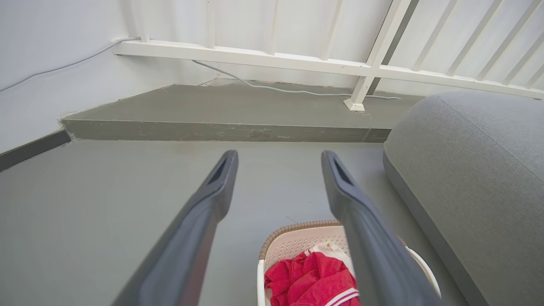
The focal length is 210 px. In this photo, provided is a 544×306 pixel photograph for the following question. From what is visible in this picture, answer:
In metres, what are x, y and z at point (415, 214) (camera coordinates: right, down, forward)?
(0.386, 0.165, 0.559)

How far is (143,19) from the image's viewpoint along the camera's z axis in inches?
22.27

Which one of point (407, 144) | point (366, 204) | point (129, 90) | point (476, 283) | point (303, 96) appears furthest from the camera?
point (303, 96)

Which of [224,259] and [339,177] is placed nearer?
[339,177]

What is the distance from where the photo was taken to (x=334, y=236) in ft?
1.438

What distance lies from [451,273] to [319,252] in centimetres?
32.6

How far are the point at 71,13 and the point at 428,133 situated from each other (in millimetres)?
916

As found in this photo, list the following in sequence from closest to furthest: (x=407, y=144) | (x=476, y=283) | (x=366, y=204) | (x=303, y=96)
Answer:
(x=366, y=204)
(x=476, y=283)
(x=407, y=144)
(x=303, y=96)

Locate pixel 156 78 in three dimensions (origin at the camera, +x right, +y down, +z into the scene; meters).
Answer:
(-0.419, -0.271, 0.746)

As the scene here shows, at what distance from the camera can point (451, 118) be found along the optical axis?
46.8cm

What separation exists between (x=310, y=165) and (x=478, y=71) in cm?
93.4

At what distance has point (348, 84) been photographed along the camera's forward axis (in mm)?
1049

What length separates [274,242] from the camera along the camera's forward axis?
37.6cm

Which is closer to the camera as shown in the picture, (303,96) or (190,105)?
(190,105)

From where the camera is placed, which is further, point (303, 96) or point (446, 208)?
point (303, 96)

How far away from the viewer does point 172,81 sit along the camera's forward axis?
808 mm

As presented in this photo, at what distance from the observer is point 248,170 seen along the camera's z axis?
653 mm

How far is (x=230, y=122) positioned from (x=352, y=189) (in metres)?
0.642

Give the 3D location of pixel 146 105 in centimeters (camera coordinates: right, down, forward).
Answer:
(-41.6, -15.8, 68.7)

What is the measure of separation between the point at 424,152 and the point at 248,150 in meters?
0.500

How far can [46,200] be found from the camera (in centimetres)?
48.5

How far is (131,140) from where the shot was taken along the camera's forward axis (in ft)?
2.177

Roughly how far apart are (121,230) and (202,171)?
0.779ft
